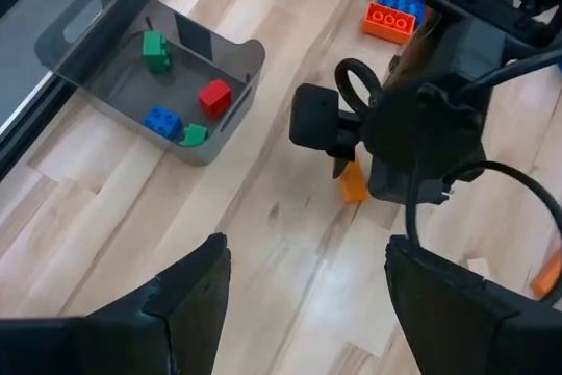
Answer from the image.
Q: The orange block at (542,281) doesn't move. Which direction in the frame, up or down, does the small green cube at (154,46) have to travel to reach it?
A: Down
Q: Answer left or right: which side of the small green cube at (154,46) is the hand on in the photo?
A: Right
Q: gripper close to the orange block at (542,281): should it move right or left to line up?
A: Right
Q: Along the image's horizontal axis, which side of the jaws does the red cube at (216,93) fall on?
A: Left
Q: Say whether the orange block at (542,281) appears up or down from the red cube at (216,93) in the image.
A: Down
